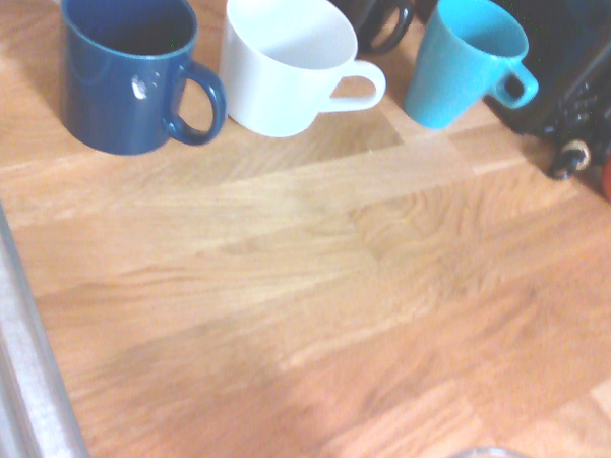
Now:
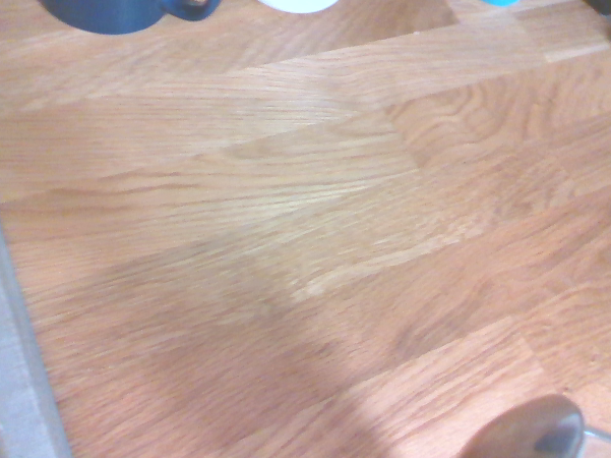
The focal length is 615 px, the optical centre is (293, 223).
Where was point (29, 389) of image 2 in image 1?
[70, 449]
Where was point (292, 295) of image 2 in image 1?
[279, 367]
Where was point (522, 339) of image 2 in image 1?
[464, 398]
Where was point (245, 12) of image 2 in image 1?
[233, 137]
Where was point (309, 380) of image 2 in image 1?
[295, 437]
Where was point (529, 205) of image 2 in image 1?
[464, 290]
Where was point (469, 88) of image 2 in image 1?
[413, 195]
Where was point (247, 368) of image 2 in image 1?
[244, 429]
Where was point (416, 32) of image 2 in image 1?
[370, 151]
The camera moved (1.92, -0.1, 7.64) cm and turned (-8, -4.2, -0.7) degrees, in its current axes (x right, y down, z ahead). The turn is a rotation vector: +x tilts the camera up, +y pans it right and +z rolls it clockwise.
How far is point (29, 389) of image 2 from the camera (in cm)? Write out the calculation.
Same point in image 1: (70, 449)
Lens distortion: small
Corrected for the turn = (70, 449) rotated by (8, 4.2, 0.7) degrees = (125, 349)
Parallax in x = 125 - 29 = 96 px
Pixels from centre = 125 - 293 = -168 px
Depth = (focal length * move right - pixels from centre * move ahead) / parallax = (615 * 1.92 - (-168) * 7.64) / 96 = (1180.8 - (-1283.52)) / 96 = 2464.32 / 96 = 25.7 cm
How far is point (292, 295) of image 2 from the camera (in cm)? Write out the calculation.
Same point in image 1: (279, 367)
Lens distortion: small
Corrected for the turn = (279, 367) rotated by (8, 4.2, 0.7) degrees = (323, 279)
Parallax in x = 323 - 292 = 31 px
Pixels from centre = 323 - 293 = 30 px
Depth = (focal length * move right - pixels from centre * move ahead) / parallax = (615 * 1.92 - 30 * 7.64) / 31 = (1180.8 - 229.2) / 31 = 951.6 / 31 = 30.7 cm
